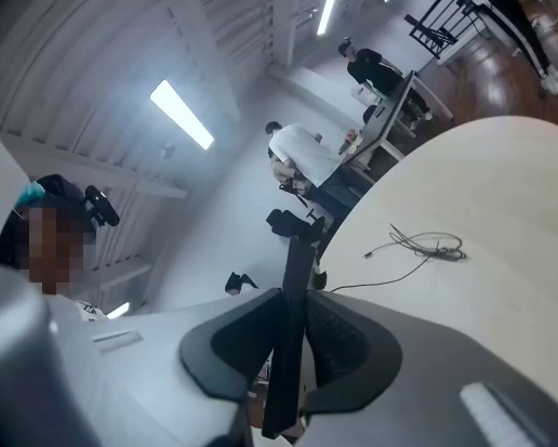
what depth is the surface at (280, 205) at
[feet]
I'd say 9.0 ft.

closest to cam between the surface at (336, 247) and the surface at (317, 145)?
The surface at (336, 247) is nearer.

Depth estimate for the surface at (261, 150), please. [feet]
Estimated at 9.0 ft.

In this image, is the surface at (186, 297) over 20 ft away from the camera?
no

